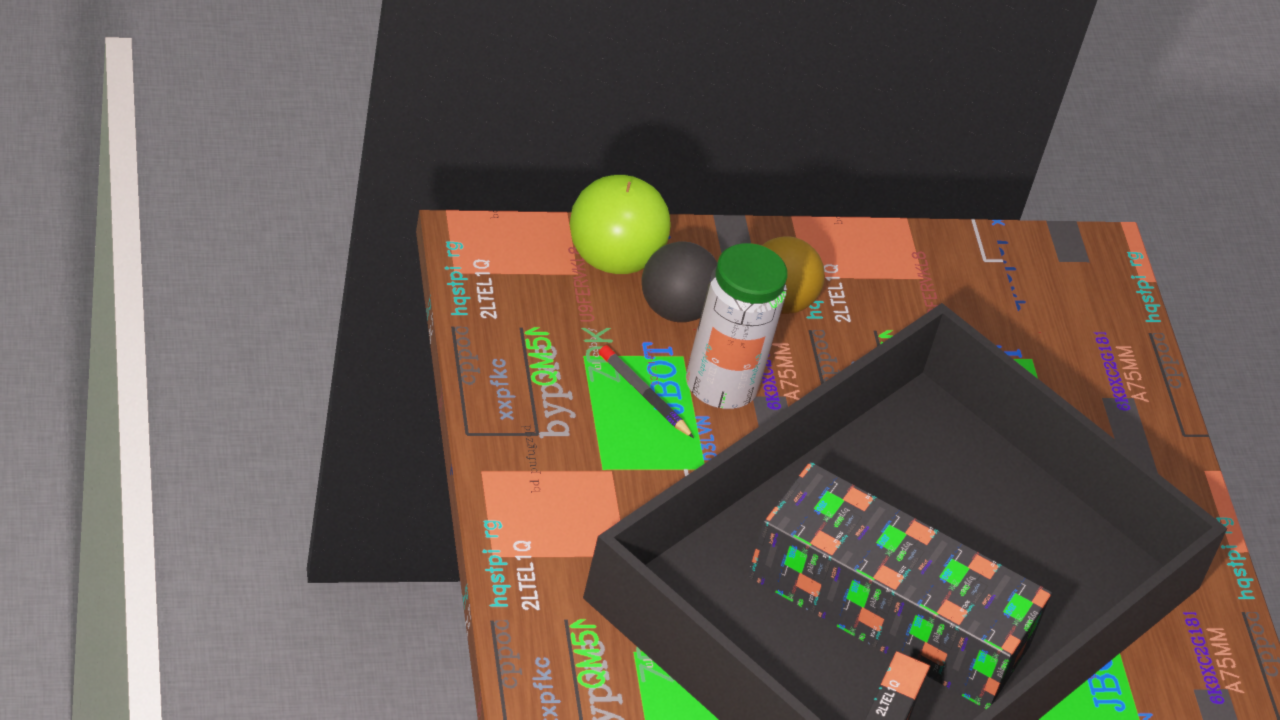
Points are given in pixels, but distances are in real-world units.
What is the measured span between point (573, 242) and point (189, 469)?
3.255ft

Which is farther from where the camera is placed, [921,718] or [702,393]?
[702,393]

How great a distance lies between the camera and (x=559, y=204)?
2.990m

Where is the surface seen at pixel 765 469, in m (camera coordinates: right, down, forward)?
(0.099, 0.086, 2.458)

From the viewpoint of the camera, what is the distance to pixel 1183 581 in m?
2.424

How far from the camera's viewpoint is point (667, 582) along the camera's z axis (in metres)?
2.388

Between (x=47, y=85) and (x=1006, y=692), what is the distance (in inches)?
73.52

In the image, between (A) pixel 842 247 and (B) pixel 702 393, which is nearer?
(B) pixel 702 393

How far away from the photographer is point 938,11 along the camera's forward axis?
2.871 metres

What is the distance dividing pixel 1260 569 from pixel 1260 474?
5.90 inches

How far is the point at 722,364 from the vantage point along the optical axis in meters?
2.481

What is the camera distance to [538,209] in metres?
2.992

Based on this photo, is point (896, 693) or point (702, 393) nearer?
point (896, 693)

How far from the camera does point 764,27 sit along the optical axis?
2856mm

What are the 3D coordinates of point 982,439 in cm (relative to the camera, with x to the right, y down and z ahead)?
(28.0, 6.5, 254.4)

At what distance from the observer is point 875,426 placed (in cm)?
253.4

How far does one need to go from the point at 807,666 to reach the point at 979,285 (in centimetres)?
46.3

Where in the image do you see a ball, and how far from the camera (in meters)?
(678, 280), 2.534 meters

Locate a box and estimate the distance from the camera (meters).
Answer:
(898, 584), 2.334 meters
